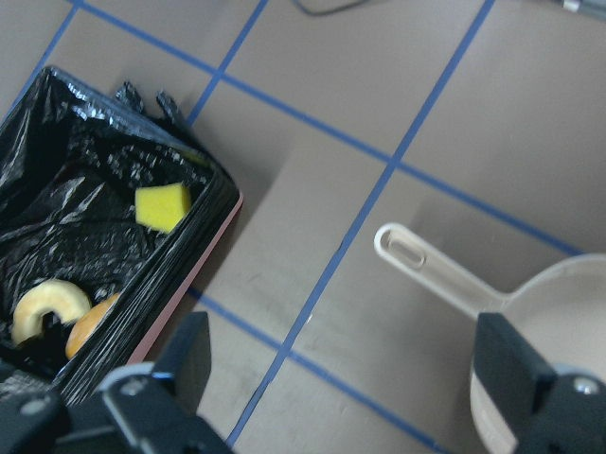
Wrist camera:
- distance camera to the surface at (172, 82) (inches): 21.9
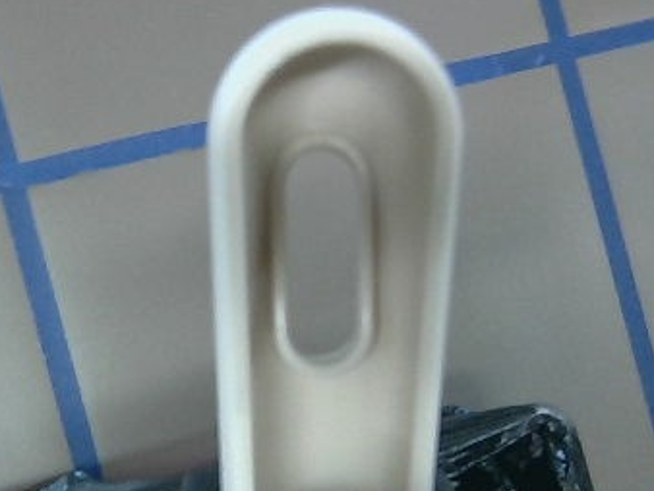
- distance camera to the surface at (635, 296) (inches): 15.9
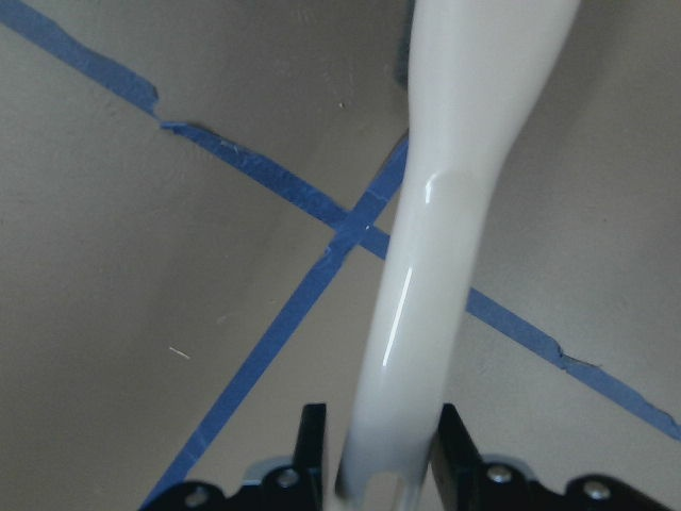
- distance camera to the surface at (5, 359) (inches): 8.4
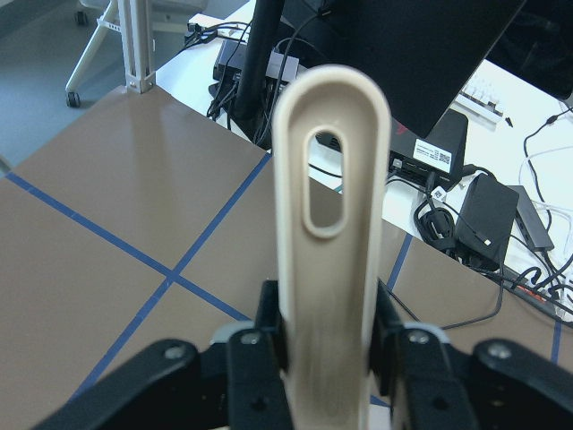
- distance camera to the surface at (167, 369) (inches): 3.8
